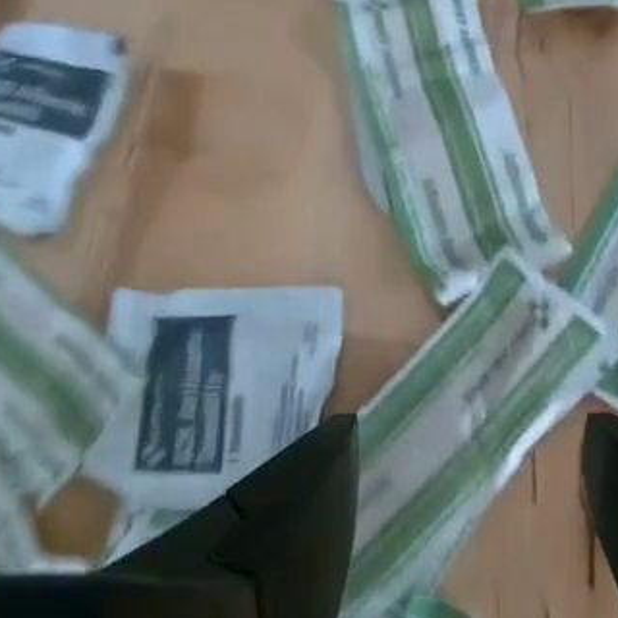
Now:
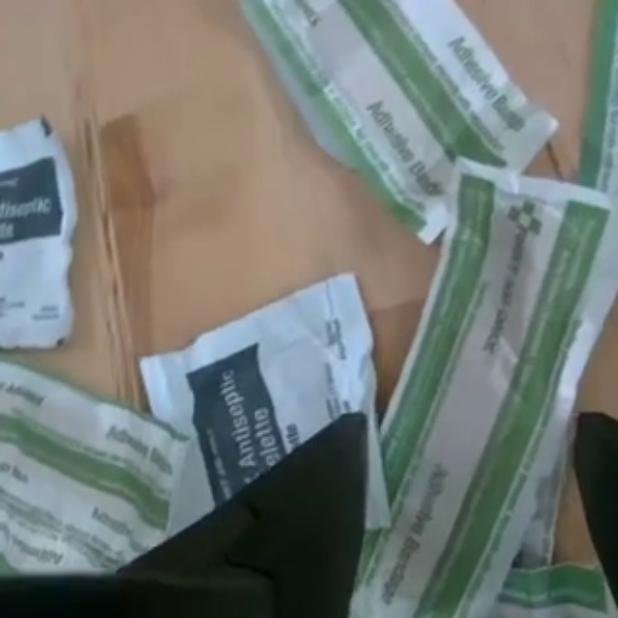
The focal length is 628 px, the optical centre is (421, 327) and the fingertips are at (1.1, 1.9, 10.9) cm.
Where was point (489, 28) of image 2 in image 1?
[536, 158]
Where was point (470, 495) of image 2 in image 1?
[403, 510]
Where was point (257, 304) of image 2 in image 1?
[247, 283]
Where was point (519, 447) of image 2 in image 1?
[459, 486]
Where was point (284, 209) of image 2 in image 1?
[309, 219]
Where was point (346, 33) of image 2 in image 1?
[423, 115]
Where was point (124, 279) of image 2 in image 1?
[128, 208]
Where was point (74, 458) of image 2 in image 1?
[5, 347]
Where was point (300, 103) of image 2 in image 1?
[363, 149]
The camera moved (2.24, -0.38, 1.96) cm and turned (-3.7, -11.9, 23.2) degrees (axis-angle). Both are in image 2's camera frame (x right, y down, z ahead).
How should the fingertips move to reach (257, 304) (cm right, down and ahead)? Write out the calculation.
In image 1: (247, 283)
Lens distortion: small
With the camera's turn undone = (247, 283) rotated by (3.7, 11.9, -23.2) degrees = (367, 290)
Disparity in x = 367 - 257 = 110 px
Pixels from centre = 367 - 421 = -54 px
Depth = (focal length × move right - pixels from centre × move ahead) / disparity = (628 × 2.24 - (-54) × 1.96) / 110 = (1406.72 - (-105.84)) / 110 = 1512.56 / 110 = 13.8 cm
Right of the camera = (x - centre x) × depth / focal length = (257 - 421) × 13.8 / 628 = -3.6 cm
Down from the camera = (y - centre y) × depth / focal length = (304 - 327) × 13.8 / 628 = -0.5 cm
From the fingertips = (right, down, depth) - fingertips = (-3.6, -0.5, 13.8) - (1.1, 1.9, 10.9) = (-4.7, -2.4, 2.9) cm
Between the fingers? no
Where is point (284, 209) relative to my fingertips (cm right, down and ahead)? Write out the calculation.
In image 1: (309, 219)
Lens distortion: small
With the camera's turn undone = (309, 219) rotated by (3.7, 11.9, -23.2) degrees = (396, 207)
Disparity in x = 396 - 284 = 112 px
Pixels from centre = 396 - 421 = -25 px
Depth = (focal length × move right - pixels from centre × move ahead) / disparity = (628 × 2.24 - (-25) × 1.96) / 112 = (1406.72 - (-49)) / 112 = 1455.72 / 112 = 13.0 cm
Right of the camera = (x - centre x) × depth / focal length = (284 - 421) × 13.0 / 628 = -2.8 cm
Down from the camera = (y - centre y) × depth / focal length = (209 - 327) × 13.0 / 628 = -2.4 cm
From the fingertips = (right, down, depth) - fingertips = (-2.8, -2.4, 13.0) - (1.1, 1.9, 10.9) = (-3.9, -4.3, 2.1) cm
Between the fingers? no
